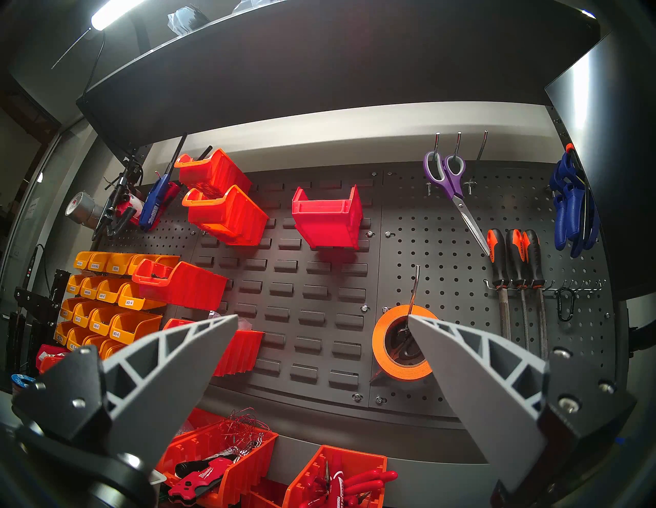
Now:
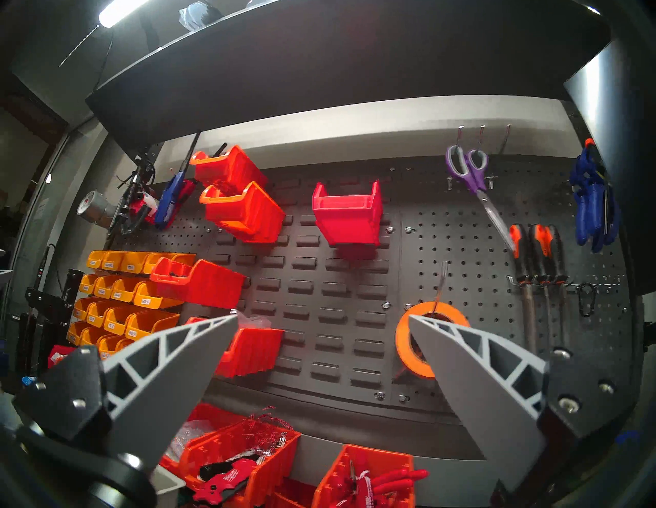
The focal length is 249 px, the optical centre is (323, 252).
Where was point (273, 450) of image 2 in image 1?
[249, 450]
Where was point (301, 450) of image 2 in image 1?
[278, 451]
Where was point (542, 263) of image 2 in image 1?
[519, 267]
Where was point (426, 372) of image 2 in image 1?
[401, 374]
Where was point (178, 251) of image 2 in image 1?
[163, 253]
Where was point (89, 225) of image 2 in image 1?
[77, 226]
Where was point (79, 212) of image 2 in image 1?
[67, 213]
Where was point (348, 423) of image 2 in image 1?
[326, 425]
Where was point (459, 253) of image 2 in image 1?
[436, 257]
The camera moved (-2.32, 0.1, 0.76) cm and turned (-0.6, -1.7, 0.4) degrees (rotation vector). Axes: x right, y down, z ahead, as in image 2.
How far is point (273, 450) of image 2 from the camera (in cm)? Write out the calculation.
In image 1: (249, 450)
Lens distortion: too large to triangulate
Depth ~ 33.8 cm
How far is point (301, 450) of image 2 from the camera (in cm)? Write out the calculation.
In image 1: (278, 451)
Lens distortion: too large to triangulate
Depth ~ 36.4 cm
